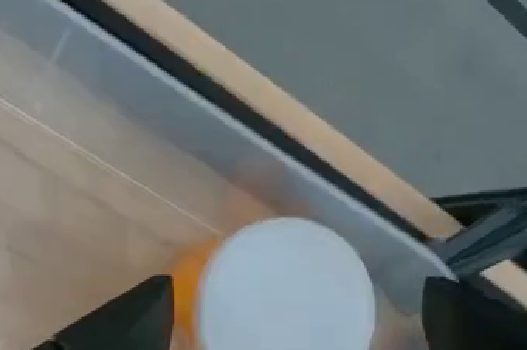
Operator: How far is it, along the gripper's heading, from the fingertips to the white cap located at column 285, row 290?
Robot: approximately 8 mm
